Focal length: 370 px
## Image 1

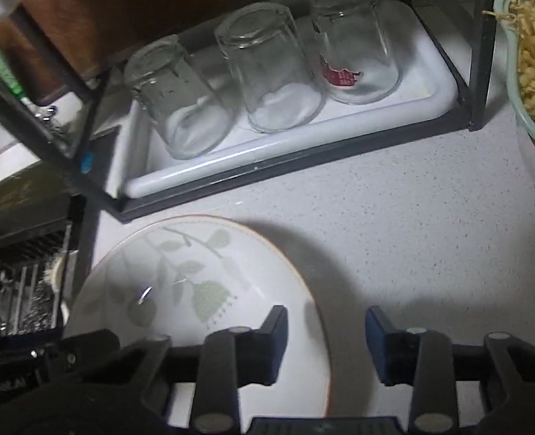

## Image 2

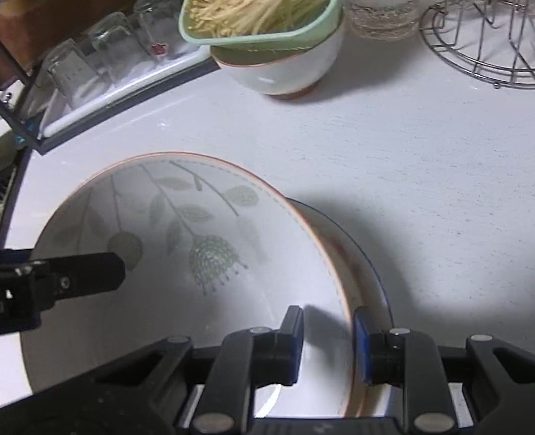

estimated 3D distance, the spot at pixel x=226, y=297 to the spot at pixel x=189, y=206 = 4.9 centimetres
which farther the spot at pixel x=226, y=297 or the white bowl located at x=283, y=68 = the white bowl located at x=283, y=68
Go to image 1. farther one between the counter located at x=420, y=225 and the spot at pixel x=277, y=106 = the spot at pixel x=277, y=106
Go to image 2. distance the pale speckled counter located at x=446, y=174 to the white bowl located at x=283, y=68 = 14.2 centimetres
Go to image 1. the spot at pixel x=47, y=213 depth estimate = 35.4 centimetres
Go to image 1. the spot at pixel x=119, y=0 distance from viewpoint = 23.1 centimetres
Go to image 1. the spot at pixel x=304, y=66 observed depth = 26.0 centimetres
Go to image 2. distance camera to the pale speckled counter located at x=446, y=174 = 24.0 centimetres
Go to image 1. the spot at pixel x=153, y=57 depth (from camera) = 25.8 centimetres
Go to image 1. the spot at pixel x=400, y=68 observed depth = 25.5 centimetres
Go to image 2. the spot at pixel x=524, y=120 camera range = 24.1 centimetres
